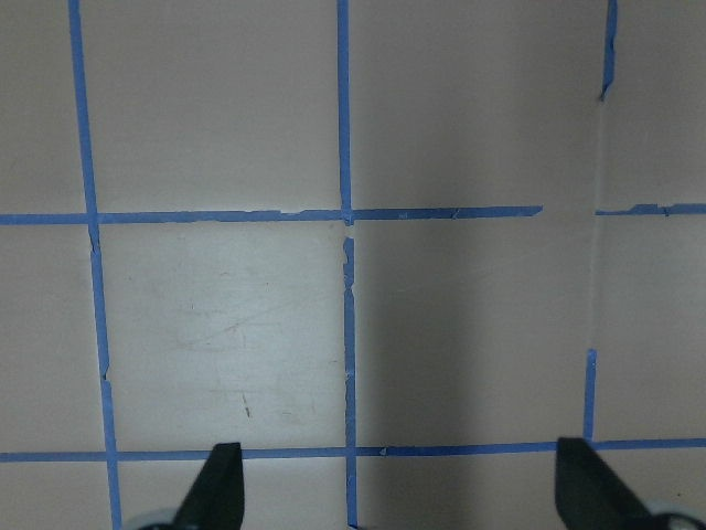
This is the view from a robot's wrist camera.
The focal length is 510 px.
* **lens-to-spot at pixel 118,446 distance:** 20 in
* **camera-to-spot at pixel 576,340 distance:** 20 in
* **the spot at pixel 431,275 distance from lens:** 20 in
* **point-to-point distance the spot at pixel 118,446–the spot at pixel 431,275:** 14 in
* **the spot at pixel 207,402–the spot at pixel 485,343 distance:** 11 in
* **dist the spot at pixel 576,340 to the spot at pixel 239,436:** 14 in
